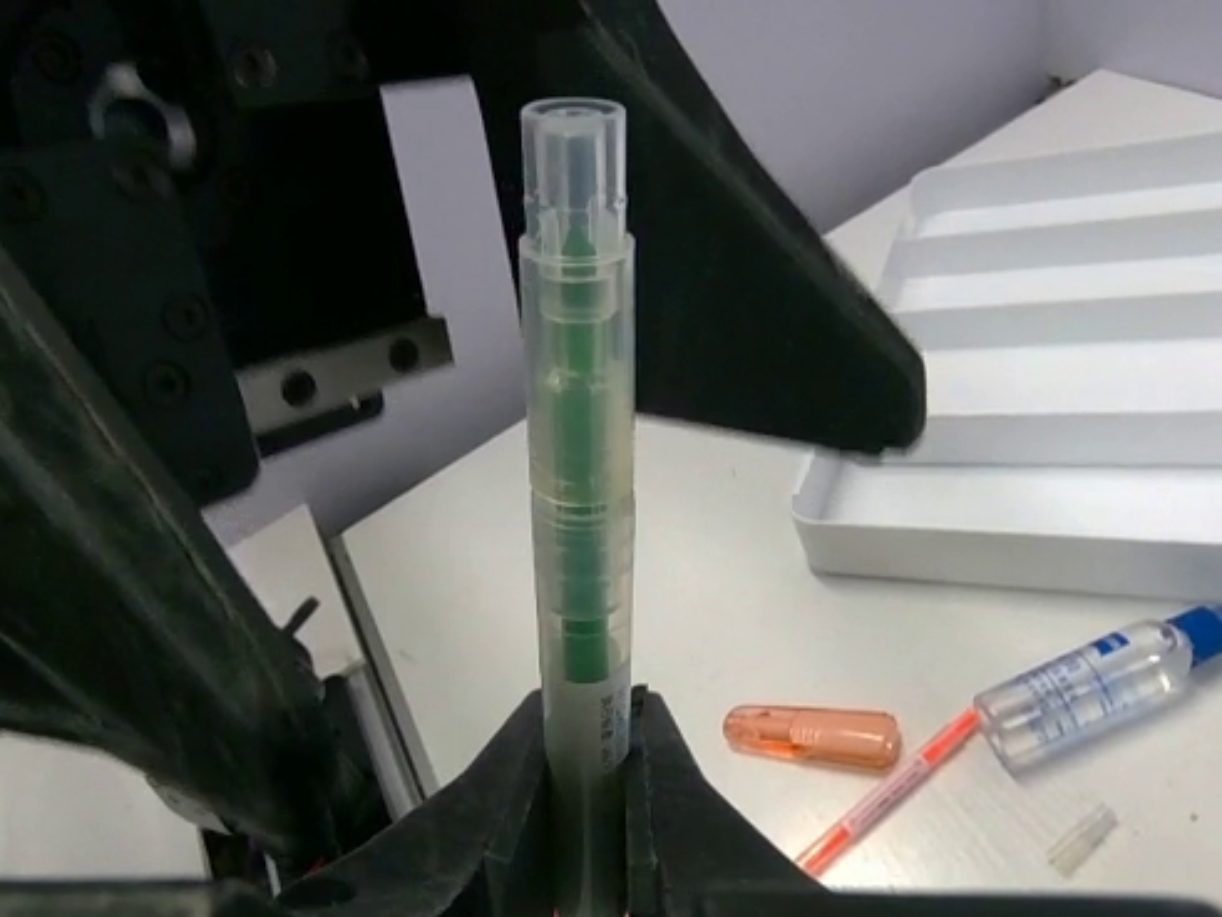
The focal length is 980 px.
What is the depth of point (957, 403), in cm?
57.7
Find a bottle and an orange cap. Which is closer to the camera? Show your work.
Bottle: at (1121, 677), depth ≈ 41.1 cm
Orange cap: at (805, 734), depth ≈ 46.0 cm
Depths: 41.1 < 46.0
Closer to the camera: bottle
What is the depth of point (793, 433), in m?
0.135
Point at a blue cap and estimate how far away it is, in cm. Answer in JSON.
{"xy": [1210, 627], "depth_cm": 41.1}
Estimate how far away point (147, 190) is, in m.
0.125
